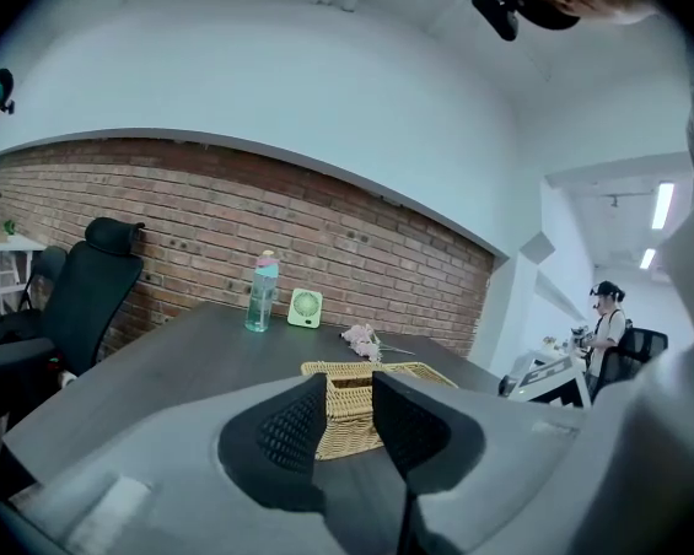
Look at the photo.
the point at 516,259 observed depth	1.042m
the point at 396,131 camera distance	0.754m
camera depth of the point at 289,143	0.640m
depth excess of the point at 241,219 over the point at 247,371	0.381m
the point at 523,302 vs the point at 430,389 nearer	the point at 430,389
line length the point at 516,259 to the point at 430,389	1.534m
